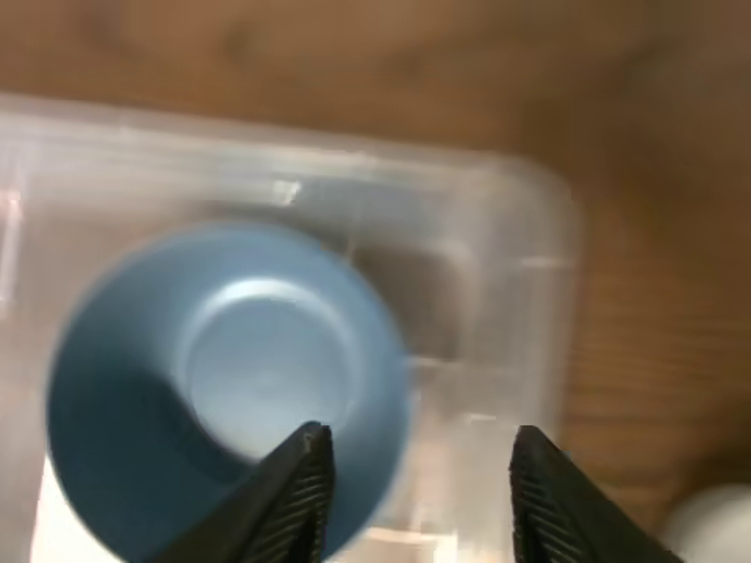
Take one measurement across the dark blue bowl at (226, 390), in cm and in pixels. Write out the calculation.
Real span ≈ 16.4 cm
Opposite edges: (48, 396), (407, 387)
Span in pixels = sqrt((407 - 48)^2 + (396 - 387)^2) = 359 px
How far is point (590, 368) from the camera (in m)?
0.308
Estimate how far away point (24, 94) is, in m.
0.323
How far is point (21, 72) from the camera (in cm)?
32.4
